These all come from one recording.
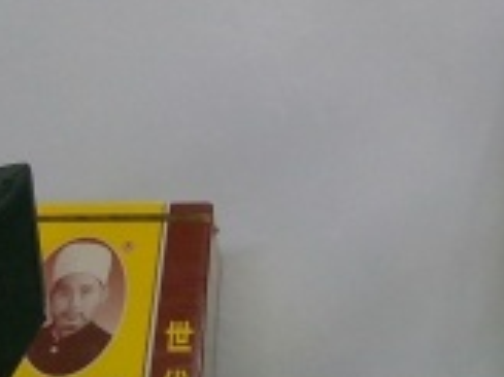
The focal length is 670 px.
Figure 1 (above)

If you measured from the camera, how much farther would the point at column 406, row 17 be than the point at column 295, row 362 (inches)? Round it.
~3 inches

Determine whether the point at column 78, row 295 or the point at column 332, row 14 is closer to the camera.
the point at column 78, row 295

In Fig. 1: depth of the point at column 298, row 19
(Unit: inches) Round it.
~9 inches

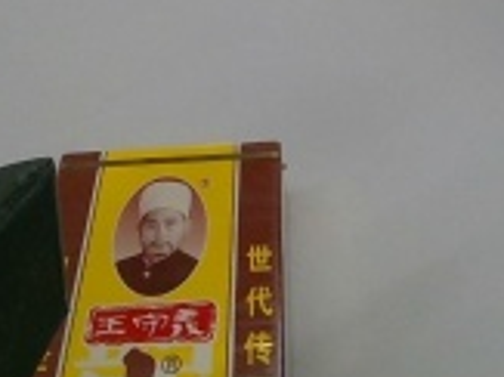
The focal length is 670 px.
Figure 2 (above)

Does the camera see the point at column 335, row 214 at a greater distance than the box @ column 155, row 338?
yes

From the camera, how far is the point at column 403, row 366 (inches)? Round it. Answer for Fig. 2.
~6 inches

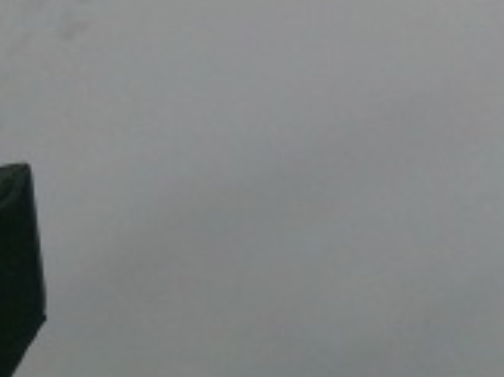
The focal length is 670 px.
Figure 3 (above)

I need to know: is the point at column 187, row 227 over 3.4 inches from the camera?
yes

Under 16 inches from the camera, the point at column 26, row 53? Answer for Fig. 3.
yes

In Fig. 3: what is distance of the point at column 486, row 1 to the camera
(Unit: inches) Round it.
~9 inches

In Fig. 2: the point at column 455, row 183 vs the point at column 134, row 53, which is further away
the point at column 134, row 53

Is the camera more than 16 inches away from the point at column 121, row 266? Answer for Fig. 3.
no

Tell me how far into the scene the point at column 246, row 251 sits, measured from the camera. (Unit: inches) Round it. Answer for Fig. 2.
~6 inches

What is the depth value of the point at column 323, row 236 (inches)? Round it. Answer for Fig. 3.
~7 inches

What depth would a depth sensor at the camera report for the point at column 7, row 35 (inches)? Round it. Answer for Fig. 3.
~11 inches

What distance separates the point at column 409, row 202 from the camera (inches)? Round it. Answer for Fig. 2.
~7 inches

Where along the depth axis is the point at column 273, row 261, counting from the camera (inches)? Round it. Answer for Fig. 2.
~6 inches

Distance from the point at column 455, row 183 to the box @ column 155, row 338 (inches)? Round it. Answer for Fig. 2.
~4 inches

